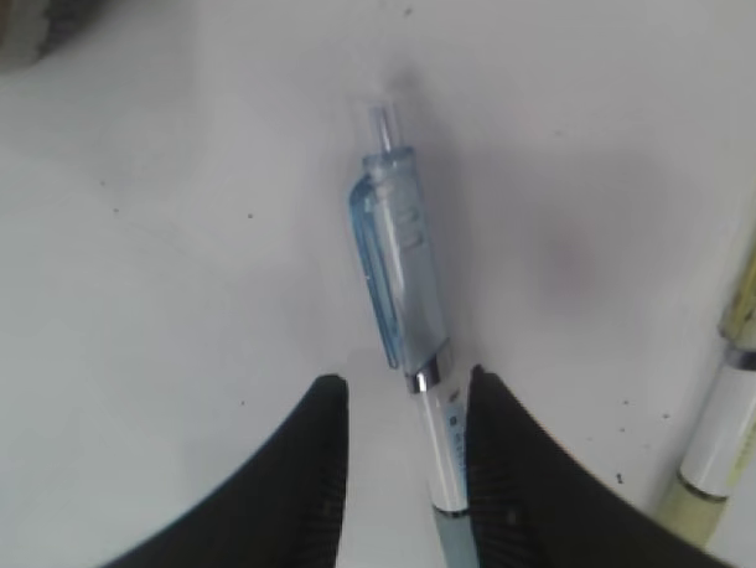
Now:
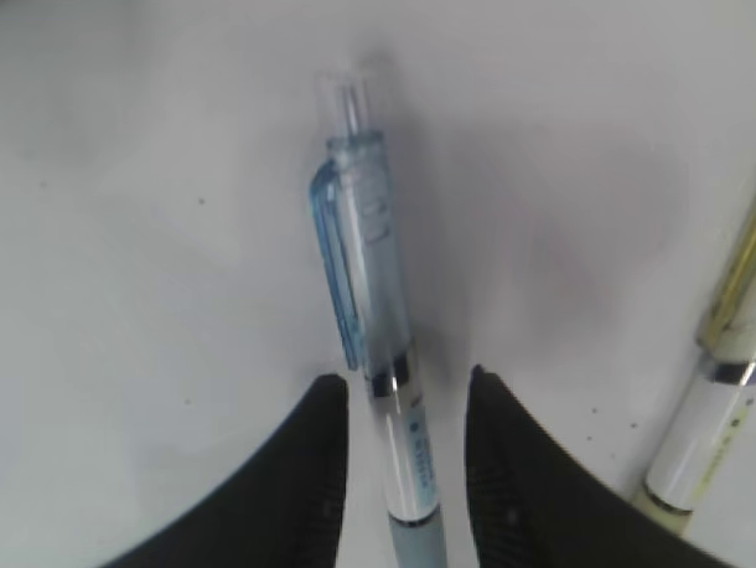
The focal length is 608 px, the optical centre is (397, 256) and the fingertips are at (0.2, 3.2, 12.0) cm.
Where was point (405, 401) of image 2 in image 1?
[444, 396]
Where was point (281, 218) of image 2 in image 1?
[324, 230]
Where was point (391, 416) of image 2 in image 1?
[431, 410]
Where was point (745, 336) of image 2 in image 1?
out of view
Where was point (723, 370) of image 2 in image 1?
[748, 358]
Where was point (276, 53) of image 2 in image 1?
[316, 82]
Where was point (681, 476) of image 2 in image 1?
[713, 464]
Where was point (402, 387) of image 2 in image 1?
[438, 384]
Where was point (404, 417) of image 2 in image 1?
[443, 411]
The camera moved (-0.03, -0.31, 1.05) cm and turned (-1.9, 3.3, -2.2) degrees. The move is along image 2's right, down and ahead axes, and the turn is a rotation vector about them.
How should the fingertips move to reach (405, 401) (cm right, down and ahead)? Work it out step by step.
Same point in image 1: (444, 396)
Lens distortion: small
With the camera's turn undone = (444, 396) rotated by (1.9, -3.3, 2.2) degrees = (404, 376)
Disparity in y = 376 - 401 = -25 px
Pixels from centre = 376 - 256 = 120 px
Depth = (focal length * move down - pixels from centre * move ahead) / disparity = (608 * (-0.31) - 120 * 1.05) / (-25) = (-188.48 - 126) / (-25) = -314.48 / (-25) = 12.6 cm
Right of the camera = (x - centre x) * depth / focal length = (405 - 397) * 12.6 / 608 = 0.2 cm
Down from the camera = (y - centre y) * depth / focal length = (401 - 256) * 12.6 / 608 = 3.0 cm
Offset = (right, down, depth) - fingertips = (0.2, 3.0, 12.6) - (0.2, 3.2, 12.0) = (0.0, -0.2, 0.6) cm
Would the fingertips close on that exact spot? maybe
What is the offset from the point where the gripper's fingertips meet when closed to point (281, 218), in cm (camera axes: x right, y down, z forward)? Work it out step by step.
Same point in image 1: (324, 230)
Lens distortion: small
With the camera's turn undone = (324, 230) rotated by (1.9, -3.3, 2.2) degrees = (289, 206)
Disparity in y = 206 - 218 = -12 px
Pixels from centre = 206 - 256 = -50 px
Depth = (focal length * move down - pixels from centre * move ahead) / disparity = (608 * (-0.31) - (-50) * 1.05) / (-12) = (-188.48 - (-52.5)) / (-12) = -135.98 / (-12) = 11.3 cm
Right of the camera = (x - centre x) * depth / focal length = (281 - 397) * 11.3 / 608 = -2.2 cm
Down from the camera = (y - centre y) * depth / focal length = (218 - 256) * 11.3 / 608 = -0.7 cm
Offset = (right, down, depth) - fingertips = (-2.2, -0.7, 11.3) - (0.2, 3.2, 12.0) = (-2.4, -3.9, -0.7) cm
Would the fingertips close on that exact spot? no
